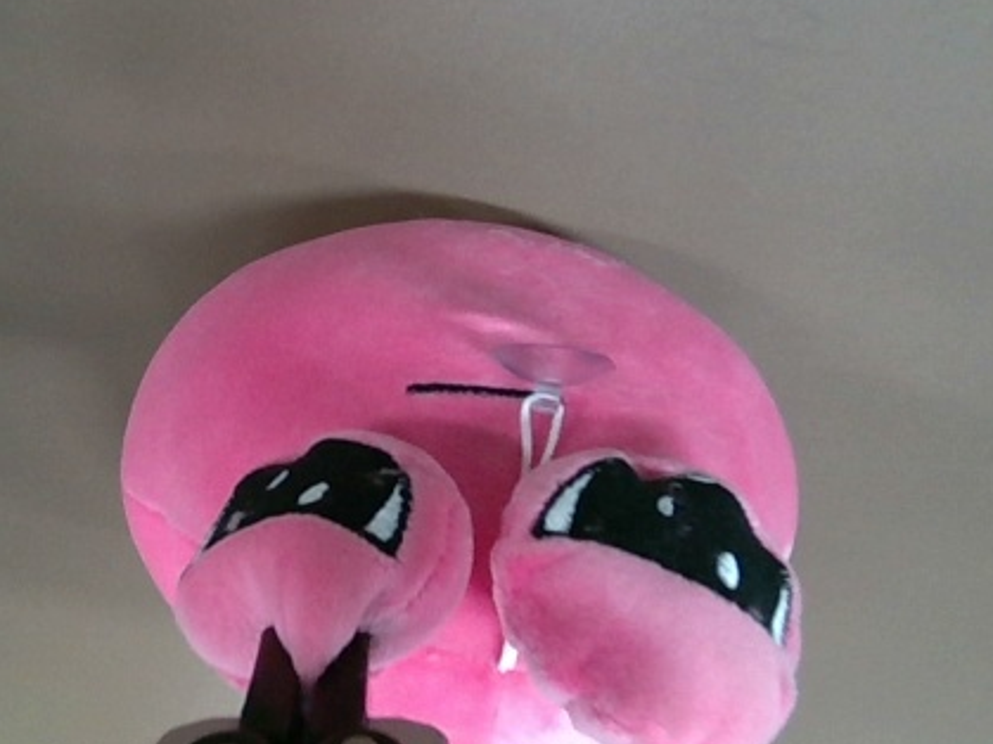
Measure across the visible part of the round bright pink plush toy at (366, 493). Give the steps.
Actual span ≈ 17.6 cm
Endpoints: (123, 488), (794, 502)
Span in the image = sqrt((794 - 123)^2 + (502 - 488)^2) = 671 px
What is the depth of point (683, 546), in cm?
15.9
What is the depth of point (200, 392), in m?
0.22
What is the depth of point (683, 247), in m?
0.30
